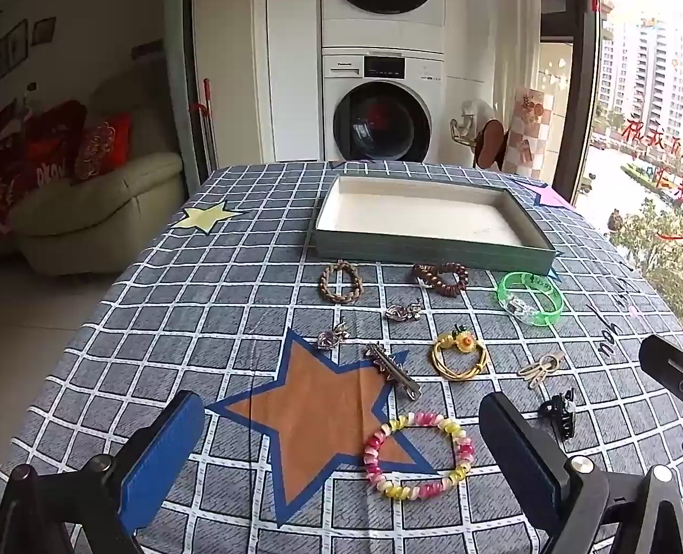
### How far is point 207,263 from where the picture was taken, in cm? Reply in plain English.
Point 207,263 appears at a camera distance of 37.5 cm.

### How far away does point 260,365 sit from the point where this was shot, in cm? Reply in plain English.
In this image, the depth of point 260,365 is roughly 25.0 cm.

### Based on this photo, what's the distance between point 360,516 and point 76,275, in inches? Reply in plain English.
Measured point to point, point 360,516 and point 76,275 are 70.8 in apart.

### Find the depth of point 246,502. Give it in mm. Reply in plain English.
The camera sees point 246,502 at a depth of 159 mm.

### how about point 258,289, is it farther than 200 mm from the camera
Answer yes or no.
yes

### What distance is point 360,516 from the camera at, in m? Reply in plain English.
Looking through the camera, point 360,516 is about 0.155 m away.

